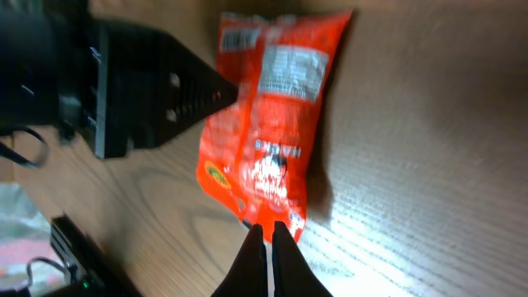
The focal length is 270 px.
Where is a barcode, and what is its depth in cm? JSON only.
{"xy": [239, 38], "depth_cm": 19.9}
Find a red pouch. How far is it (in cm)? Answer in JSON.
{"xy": [275, 54], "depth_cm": 17.9}
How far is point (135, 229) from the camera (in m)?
0.357
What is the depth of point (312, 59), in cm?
17.1
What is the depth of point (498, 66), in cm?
13.7
